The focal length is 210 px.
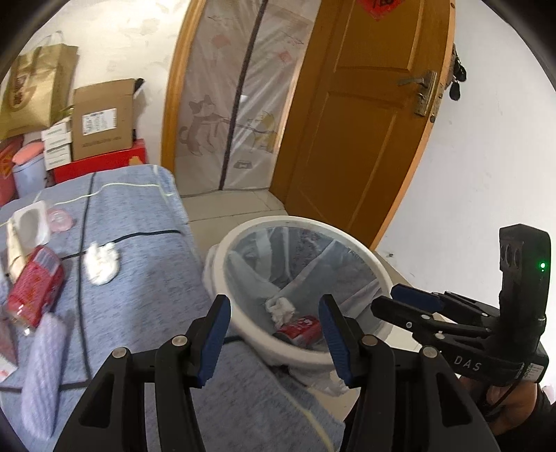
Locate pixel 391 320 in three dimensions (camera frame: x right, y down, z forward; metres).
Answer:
(0.090, 0.060, 0.140)

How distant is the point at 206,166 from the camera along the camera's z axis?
1.28 metres

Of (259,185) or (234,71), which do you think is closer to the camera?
(234,71)

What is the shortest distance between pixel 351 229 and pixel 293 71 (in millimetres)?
1137

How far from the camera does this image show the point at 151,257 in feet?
0.69

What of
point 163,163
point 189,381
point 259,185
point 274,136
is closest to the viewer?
point 189,381

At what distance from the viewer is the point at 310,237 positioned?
1.196ft

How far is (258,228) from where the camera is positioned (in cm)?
32.1

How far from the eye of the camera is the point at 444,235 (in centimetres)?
80.4

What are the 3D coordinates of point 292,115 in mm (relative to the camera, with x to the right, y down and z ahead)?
(110, -855, 1251)

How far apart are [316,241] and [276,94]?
49.69 inches

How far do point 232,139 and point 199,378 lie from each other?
1404 mm

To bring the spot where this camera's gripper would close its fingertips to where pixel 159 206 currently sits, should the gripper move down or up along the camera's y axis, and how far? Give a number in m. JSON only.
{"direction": "up", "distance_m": 0.092}

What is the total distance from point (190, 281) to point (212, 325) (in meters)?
0.13

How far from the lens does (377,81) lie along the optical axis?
591 mm

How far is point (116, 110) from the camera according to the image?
465mm

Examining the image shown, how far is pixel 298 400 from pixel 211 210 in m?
1.25

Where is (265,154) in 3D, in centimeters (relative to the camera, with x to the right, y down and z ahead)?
(-7.2, -64.0, 144.9)

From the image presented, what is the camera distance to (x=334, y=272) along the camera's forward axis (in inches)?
14.31

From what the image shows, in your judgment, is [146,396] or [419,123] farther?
[419,123]

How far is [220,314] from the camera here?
0.10 m

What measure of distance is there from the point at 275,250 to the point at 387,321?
0.791 ft

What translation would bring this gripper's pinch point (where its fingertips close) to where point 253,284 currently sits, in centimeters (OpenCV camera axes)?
(-3.8, 3.7, 23.1)

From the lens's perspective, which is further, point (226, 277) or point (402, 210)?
point (402, 210)

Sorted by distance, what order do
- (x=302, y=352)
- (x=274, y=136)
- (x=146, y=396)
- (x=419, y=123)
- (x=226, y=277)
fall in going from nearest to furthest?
(x=146, y=396), (x=302, y=352), (x=226, y=277), (x=419, y=123), (x=274, y=136)

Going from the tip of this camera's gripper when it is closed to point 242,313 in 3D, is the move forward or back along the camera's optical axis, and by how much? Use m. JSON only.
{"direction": "forward", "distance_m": 0.063}

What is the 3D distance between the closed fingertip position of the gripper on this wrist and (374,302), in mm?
86
